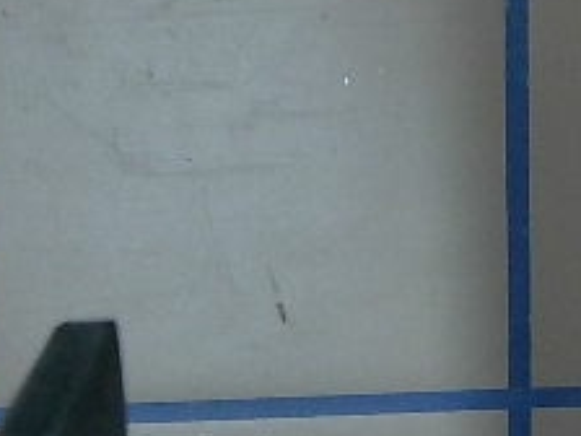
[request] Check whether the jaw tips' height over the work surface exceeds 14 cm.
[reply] Yes
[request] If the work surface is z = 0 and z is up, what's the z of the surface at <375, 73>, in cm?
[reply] 0
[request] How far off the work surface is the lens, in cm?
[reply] 48
